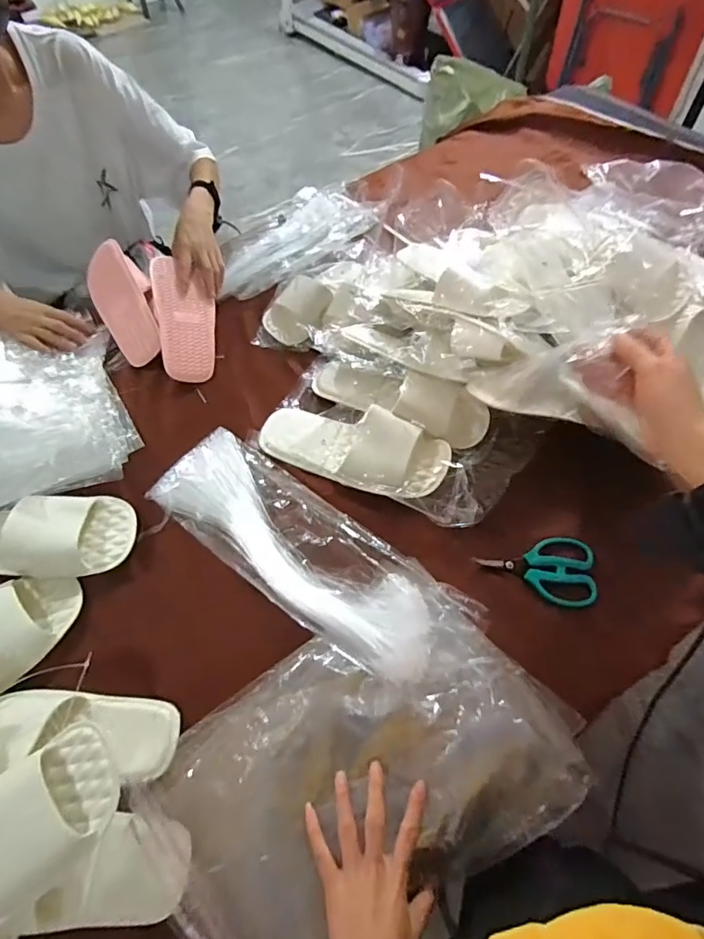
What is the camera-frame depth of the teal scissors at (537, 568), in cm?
61.9
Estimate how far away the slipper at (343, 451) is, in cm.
69.1
